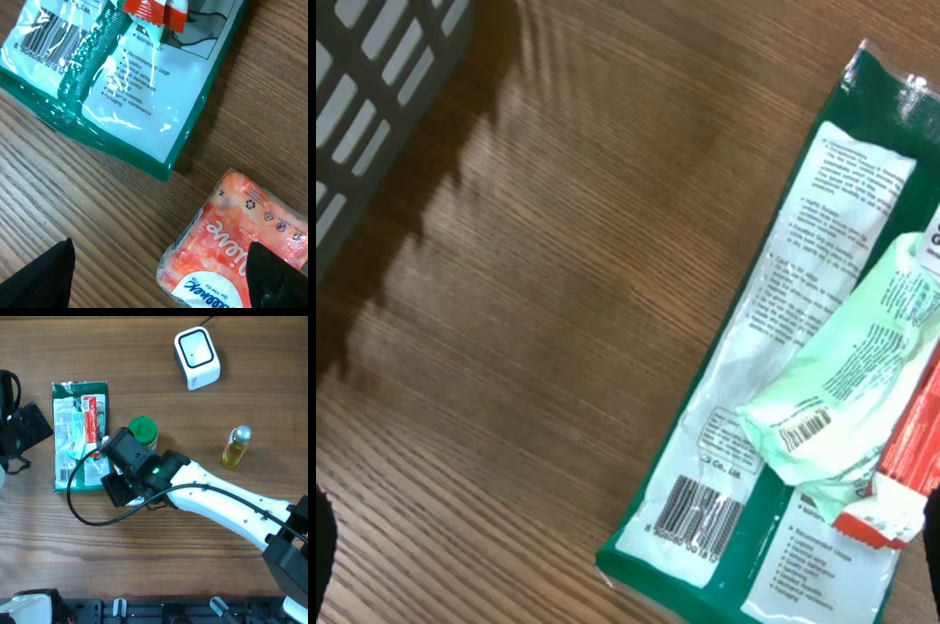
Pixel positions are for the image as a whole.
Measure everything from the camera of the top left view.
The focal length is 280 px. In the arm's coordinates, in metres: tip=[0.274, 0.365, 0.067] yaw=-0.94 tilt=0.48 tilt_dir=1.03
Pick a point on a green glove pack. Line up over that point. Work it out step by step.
Green glove pack: pixel (120, 77)
Where the gripper would land: (184, 212)
Gap right in the image ≈ -0.036 m
Gap up in the image ≈ 0.080 m
Image right, in the arm's axes = (cos(yaw), sin(yaw)) = (cos(-0.94), sin(-0.94)) = (0.590, -0.808)
Image up, in the arm's axes = (-sin(yaw), cos(yaw)) = (0.808, 0.590)
Move = gap right · image right + gap up · image up = -0.036 · (0.590, -0.808) + 0.080 · (0.808, 0.590) = (0.043, 0.076) m
Target = tip + move = (0.274, 0.365) + (0.043, 0.076) = (0.317, 0.441) m
Distance to move = √(0.043² + 0.076²) = 0.087 m
Lined up before the move (within 0.02 m)? 0.087 ≥ 0.02, so no
